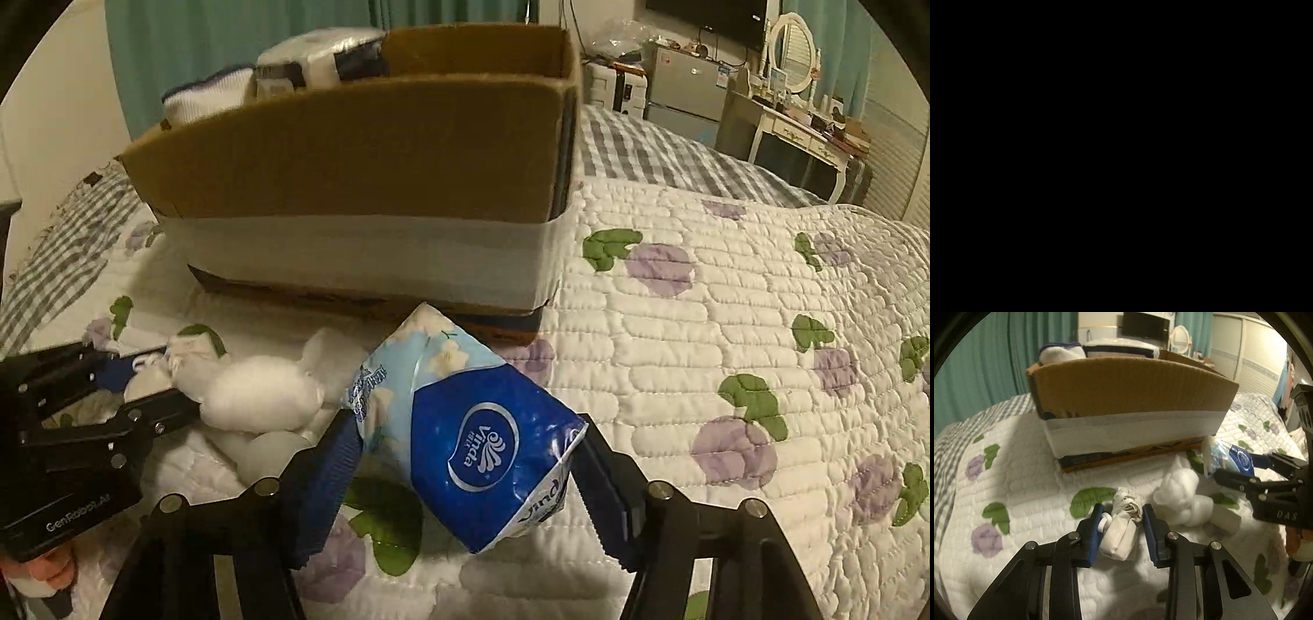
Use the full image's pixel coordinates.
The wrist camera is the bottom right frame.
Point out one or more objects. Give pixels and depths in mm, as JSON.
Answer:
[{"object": "cardboard box", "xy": [1128, 390], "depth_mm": 89}, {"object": "small white block", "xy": [1226, 518], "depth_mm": 107}]

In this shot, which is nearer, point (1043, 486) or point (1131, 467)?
point (1043, 486)

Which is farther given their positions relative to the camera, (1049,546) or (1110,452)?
(1110,452)

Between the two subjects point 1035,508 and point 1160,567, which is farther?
point 1035,508

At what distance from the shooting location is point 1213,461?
0.435 feet

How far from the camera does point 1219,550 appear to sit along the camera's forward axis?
6.0 cm

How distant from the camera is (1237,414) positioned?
28.4 cm

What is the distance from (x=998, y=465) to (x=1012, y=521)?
75 mm

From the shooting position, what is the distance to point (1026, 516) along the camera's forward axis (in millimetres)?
106

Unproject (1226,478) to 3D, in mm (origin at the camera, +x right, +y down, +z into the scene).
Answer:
(105, 7, 122)

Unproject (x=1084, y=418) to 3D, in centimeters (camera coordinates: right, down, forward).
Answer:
(-2.7, -3.8, 9.6)

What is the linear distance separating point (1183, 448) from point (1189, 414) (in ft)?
0.18

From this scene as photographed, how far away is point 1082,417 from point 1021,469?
0.10 metres

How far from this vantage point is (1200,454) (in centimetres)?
17.8

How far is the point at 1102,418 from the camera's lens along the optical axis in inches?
3.98

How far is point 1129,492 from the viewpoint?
11.7 centimetres

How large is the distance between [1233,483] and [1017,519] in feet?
0.68

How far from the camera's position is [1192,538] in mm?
111
